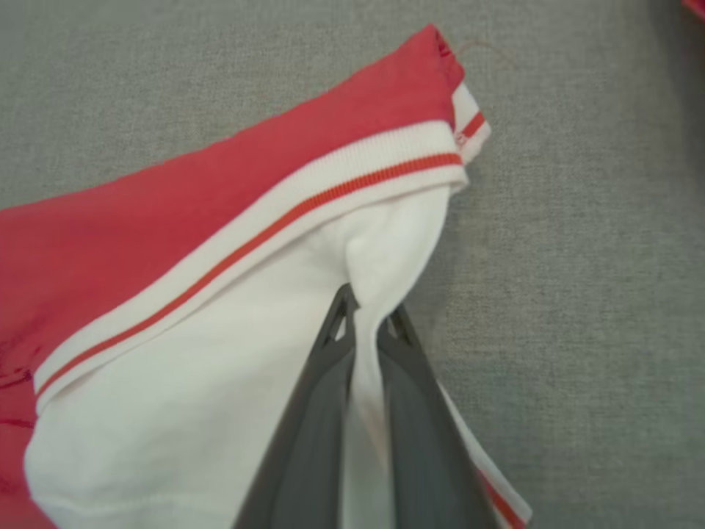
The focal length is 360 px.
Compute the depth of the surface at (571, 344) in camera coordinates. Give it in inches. 4.8
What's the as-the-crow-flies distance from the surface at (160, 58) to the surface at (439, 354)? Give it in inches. 7.6
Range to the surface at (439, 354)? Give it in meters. 0.127
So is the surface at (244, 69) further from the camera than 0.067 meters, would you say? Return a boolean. true
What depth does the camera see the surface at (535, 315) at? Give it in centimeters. 12.5
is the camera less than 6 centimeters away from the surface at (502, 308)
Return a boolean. false
